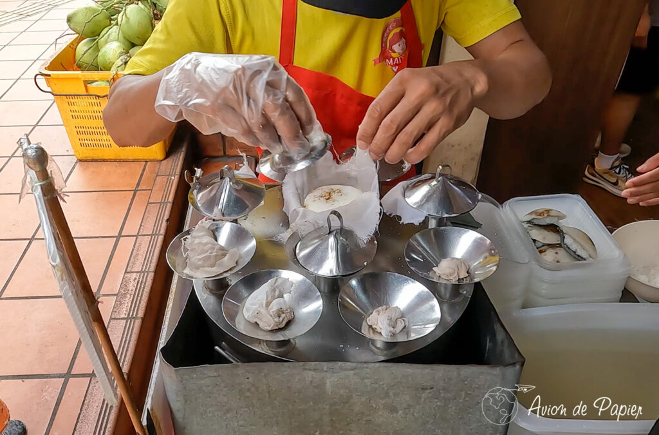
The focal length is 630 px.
In this picture, how far from the camera is the stacked plastic container at <570, 273> in millimetres?
Roughly 832mm from the viewpoint.
What is the distance between the camera and the metal steamer at <333, 275> in millimetres?
About 717mm from the camera.
does the spot at <473, 299> sit further than 1100mm away from the lens
No
Given the plastic container at <88, 109> and the round metal steamer tray at <331, 321>, return the one farther from the camera.
The plastic container is deeper.
please estimate depth for the spot at <564, 31>
Report lengths in millimetres.
I'd say 1358mm.
I'd like the distance from the camera to the clear plastic glove at <240, 100>. Report lengths in millimetres.
About 696mm.
